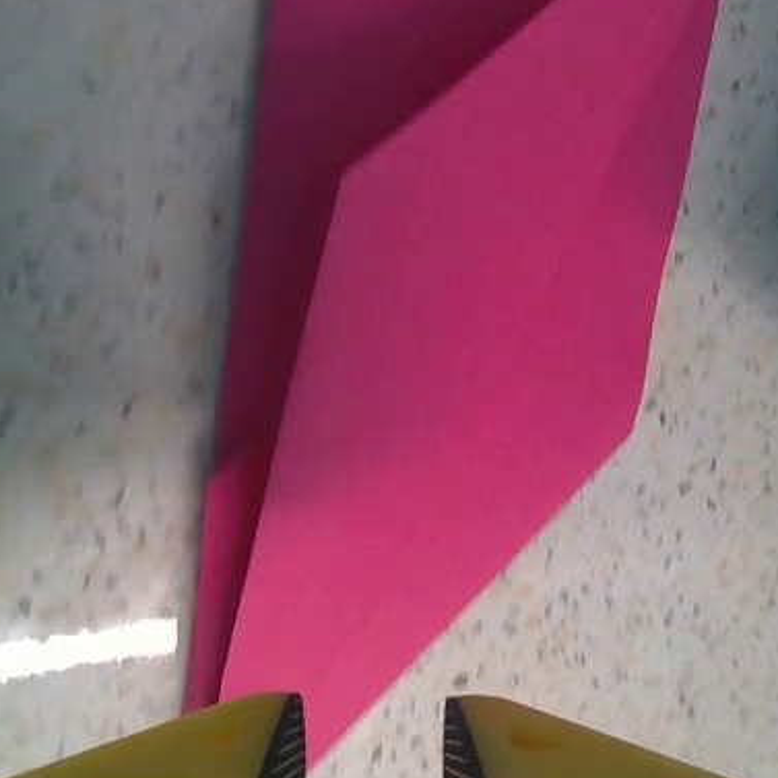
The TCP must translate sideways to align with the paper at 479,106, by 17mm right.
In the wrist view, the vertical jog that puts the tool tip in line with the paper at 479,106 is 61mm up.
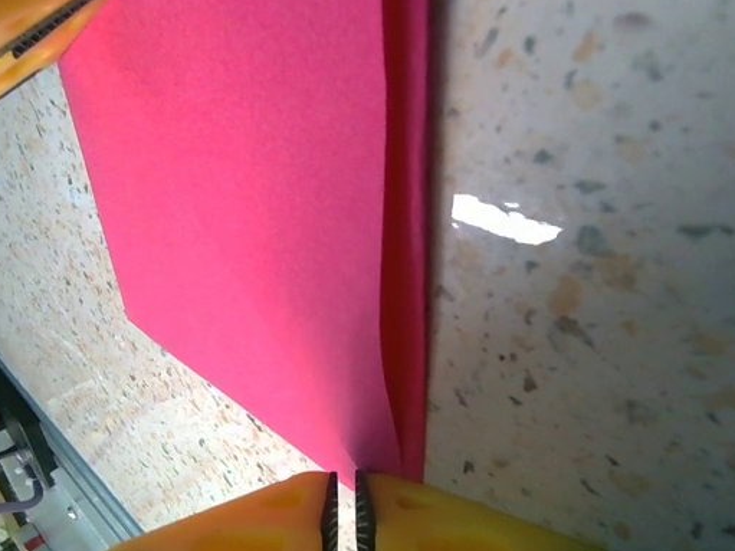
The TCP must translate sideways to align with the pink paper at 225,81, by 17mm left.
In the wrist view, the vertical jog that puts the tool tip in line with the pink paper at 225,81 is 64mm up.
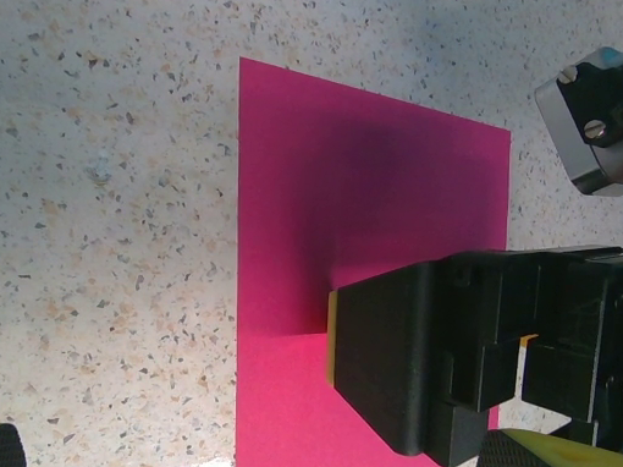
The TCP must translate sideways to align with the pink paper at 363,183, by 49mm right.
In the wrist view, the vertical jog that puts the tool tip in line with the pink paper is 13mm up.
